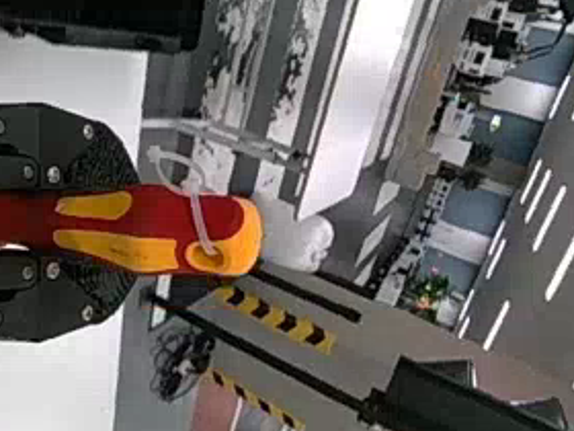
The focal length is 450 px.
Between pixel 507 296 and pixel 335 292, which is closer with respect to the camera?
pixel 335 292

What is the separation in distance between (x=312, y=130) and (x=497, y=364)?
6.626 feet

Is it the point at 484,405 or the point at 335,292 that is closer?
the point at 484,405

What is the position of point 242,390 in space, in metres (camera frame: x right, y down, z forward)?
(-0.294, 1.174, 2.947)

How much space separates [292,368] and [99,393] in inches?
48.09

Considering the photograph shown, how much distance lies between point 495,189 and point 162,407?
11.81 metres

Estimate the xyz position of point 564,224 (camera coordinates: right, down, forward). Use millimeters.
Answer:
(4155, 139, 6655)

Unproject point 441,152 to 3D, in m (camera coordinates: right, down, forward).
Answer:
(3.505, -1.417, 10.120)

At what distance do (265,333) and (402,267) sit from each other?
870.5 centimetres

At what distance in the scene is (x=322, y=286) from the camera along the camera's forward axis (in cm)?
300.0

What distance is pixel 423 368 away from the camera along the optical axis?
1.77 meters

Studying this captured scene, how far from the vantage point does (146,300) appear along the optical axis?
2.15 meters

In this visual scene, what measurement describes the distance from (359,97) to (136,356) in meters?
1.71

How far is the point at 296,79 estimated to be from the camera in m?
2.71

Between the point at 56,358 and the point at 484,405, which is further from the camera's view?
the point at 484,405

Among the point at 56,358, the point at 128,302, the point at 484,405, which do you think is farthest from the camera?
the point at 128,302

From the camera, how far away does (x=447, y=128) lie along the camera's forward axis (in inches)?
354.28

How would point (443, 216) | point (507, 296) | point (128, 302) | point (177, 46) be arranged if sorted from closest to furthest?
point (177, 46) → point (128, 302) → point (507, 296) → point (443, 216)

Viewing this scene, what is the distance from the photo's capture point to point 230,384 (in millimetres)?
2956

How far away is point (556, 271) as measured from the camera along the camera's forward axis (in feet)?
19.92

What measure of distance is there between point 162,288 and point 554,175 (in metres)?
8.94

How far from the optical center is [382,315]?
2.96 meters

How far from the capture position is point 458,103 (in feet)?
27.97
